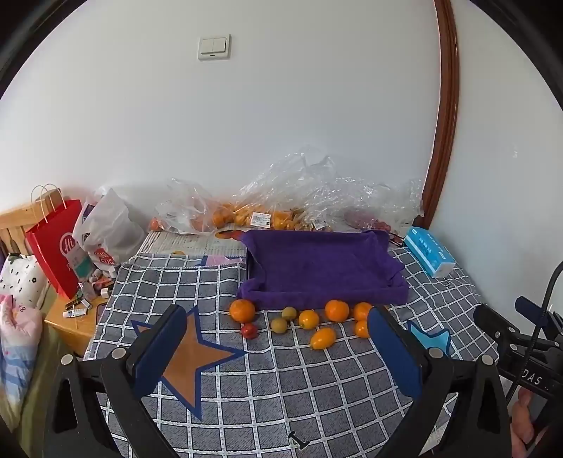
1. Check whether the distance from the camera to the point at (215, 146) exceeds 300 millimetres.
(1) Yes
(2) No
(1) Yes
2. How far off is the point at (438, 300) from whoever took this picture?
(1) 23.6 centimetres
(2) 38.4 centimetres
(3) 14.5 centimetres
(2) 38.4 centimetres
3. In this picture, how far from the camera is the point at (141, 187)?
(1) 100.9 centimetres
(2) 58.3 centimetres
(2) 58.3 centimetres
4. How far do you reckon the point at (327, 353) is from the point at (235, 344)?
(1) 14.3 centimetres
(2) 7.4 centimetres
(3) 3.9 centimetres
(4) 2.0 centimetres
(1) 14.3 centimetres
